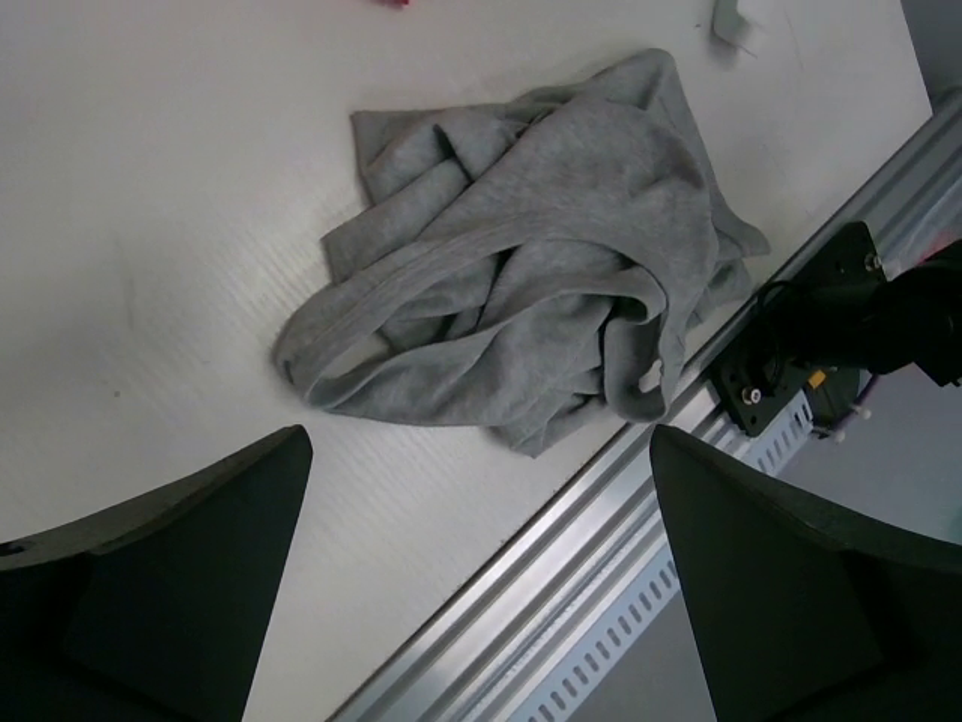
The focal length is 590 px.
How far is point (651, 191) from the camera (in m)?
0.316
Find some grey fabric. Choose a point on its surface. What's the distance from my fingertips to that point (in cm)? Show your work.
Where the fingertips would meet: pixel (478, 438), depth ≈ 14.9 cm
Grey fabric: pixel (546, 239), depth ≈ 29.8 cm
Forward = object depth - fingertip depth = 29.8 - 14.9 = 14.9 cm
Right of the fingertips ≈ 3.3 cm
Down from the fingertips ≈ -8.3 cm
Distance = √(forward² + right² + down²) = √(14.9² + 3.3² + (-8.3)²) = 17.4 cm
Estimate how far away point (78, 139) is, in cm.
24.8
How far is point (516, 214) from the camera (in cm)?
29.4
